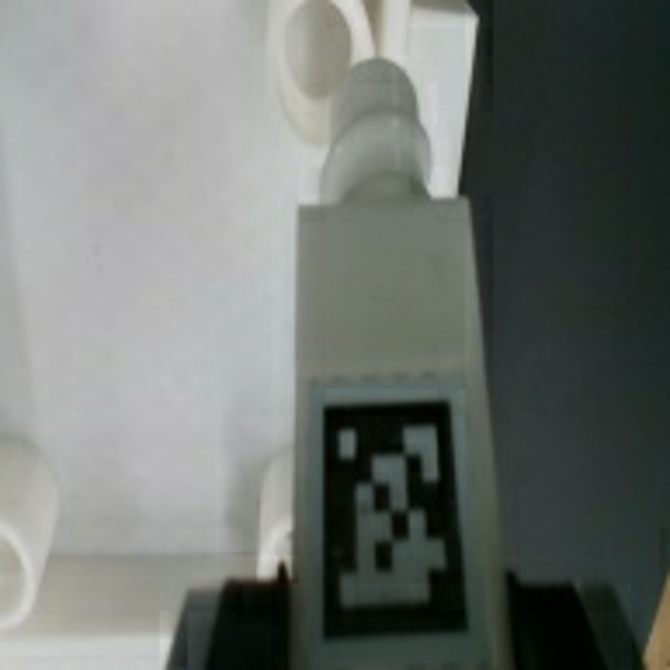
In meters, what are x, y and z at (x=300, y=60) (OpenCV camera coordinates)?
(-0.012, -0.051, 0.183)

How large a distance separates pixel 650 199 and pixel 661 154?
11 mm

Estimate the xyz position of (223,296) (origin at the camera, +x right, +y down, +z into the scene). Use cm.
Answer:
(-4.2, -0.8, 21.1)

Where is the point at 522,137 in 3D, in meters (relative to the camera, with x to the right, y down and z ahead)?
(0.071, -0.042, 0.204)

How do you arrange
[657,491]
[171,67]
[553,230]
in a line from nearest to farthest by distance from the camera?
[171,67], [553,230], [657,491]

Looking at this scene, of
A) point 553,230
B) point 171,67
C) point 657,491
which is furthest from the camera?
point 657,491

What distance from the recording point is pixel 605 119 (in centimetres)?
20.4

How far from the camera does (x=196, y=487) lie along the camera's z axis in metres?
0.231

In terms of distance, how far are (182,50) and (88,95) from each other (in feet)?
0.105

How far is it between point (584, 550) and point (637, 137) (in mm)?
115

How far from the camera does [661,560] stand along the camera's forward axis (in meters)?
0.267

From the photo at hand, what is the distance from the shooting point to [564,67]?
19.8 cm

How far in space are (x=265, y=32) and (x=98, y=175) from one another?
0.064 m

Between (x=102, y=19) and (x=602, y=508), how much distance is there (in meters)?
0.238

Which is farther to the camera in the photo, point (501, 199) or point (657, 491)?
point (657, 491)

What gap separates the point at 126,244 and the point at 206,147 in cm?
3.6

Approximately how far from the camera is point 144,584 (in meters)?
0.240

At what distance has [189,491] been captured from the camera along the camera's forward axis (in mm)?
231

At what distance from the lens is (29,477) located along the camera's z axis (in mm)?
216

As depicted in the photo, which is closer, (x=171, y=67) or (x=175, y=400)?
(x=171, y=67)

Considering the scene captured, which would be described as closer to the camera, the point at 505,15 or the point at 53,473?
the point at 505,15

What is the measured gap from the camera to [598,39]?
196mm

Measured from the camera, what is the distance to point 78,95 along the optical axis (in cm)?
18.6
